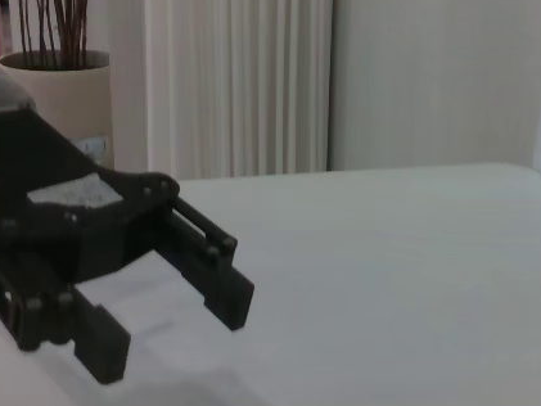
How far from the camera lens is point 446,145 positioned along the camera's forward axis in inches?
51.98

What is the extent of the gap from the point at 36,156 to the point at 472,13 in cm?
98.0

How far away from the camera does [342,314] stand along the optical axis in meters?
0.470

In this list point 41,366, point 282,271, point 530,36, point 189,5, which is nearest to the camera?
point 41,366

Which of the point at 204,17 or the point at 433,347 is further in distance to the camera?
the point at 204,17

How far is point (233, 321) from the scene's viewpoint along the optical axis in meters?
0.342

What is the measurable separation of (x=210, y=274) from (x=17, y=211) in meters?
0.083

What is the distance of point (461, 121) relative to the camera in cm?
125.8

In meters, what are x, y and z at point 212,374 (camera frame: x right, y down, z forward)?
(-0.030, 0.089, 0.411)

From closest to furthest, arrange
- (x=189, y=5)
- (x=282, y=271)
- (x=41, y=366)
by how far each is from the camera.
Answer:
1. (x=41, y=366)
2. (x=282, y=271)
3. (x=189, y=5)

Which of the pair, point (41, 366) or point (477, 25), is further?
point (477, 25)

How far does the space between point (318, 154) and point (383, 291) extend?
4.631ft

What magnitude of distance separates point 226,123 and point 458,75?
2.270 ft

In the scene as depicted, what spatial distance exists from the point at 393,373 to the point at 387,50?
1186 mm

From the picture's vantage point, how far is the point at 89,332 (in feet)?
0.923

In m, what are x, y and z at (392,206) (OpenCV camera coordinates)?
(0.101, 0.003, 0.637)

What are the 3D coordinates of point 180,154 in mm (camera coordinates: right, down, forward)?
(-211, -113, 1830)

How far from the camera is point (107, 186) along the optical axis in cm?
34.0

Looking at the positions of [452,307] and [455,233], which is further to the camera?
[455,233]

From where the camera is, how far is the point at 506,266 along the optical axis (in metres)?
0.535

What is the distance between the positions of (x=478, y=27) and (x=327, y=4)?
62.6cm

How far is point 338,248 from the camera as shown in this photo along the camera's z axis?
557 mm

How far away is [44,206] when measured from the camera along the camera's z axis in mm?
318
